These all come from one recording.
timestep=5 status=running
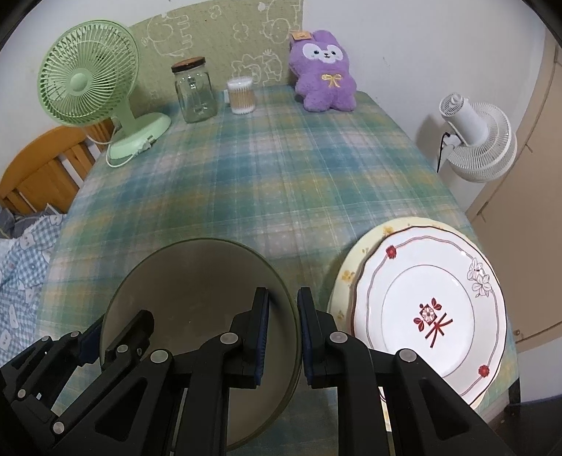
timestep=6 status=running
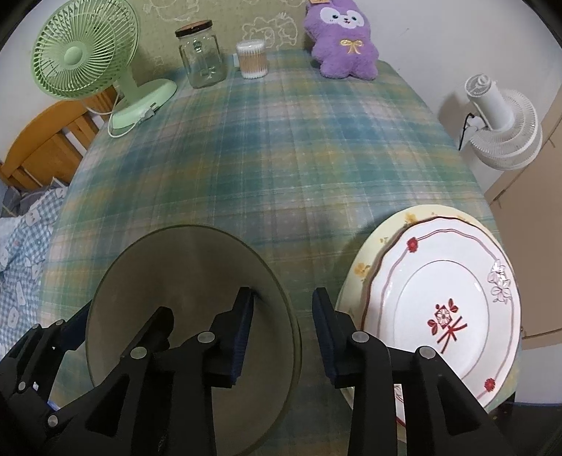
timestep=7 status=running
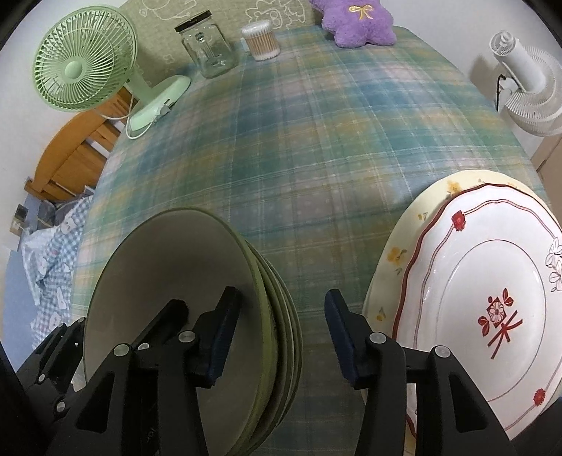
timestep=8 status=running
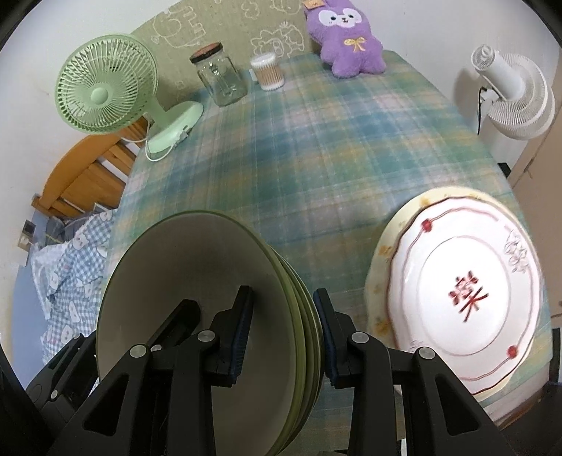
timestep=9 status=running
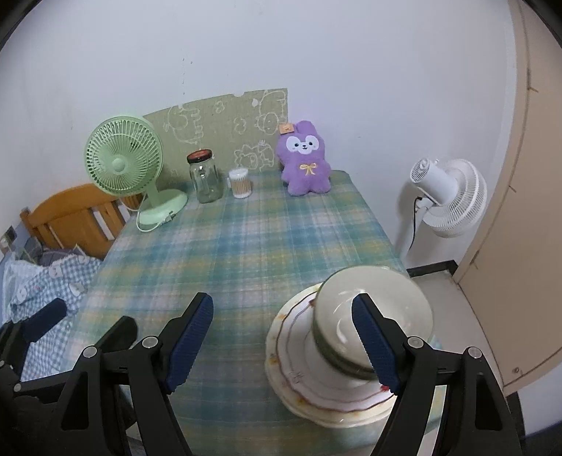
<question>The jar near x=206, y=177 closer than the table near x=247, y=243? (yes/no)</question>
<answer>No</answer>
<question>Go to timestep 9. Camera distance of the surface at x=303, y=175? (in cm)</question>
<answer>57.8cm</answer>
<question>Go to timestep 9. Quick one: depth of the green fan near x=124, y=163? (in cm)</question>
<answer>40.7cm</answer>
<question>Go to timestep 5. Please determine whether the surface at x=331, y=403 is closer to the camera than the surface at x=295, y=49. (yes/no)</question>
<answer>Yes</answer>
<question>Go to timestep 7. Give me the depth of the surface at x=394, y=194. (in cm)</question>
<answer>17.0cm</answer>
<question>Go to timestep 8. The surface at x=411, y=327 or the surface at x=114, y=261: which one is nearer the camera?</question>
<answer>The surface at x=411, y=327</answer>
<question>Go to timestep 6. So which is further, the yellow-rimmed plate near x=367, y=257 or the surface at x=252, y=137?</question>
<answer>The surface at x=252, y=137</answer>
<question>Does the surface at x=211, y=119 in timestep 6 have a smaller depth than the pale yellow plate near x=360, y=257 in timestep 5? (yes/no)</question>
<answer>No</answer>
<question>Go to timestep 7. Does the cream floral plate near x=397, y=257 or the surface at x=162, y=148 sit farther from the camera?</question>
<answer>The surface at x=162, y=148</answer>
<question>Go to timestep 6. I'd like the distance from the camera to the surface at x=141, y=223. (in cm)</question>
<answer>23.4cm</answer>
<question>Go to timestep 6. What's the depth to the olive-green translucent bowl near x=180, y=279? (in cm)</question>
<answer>13.8cm</answer>
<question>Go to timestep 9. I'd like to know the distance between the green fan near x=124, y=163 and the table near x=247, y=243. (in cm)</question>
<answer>34.3cm</answer>
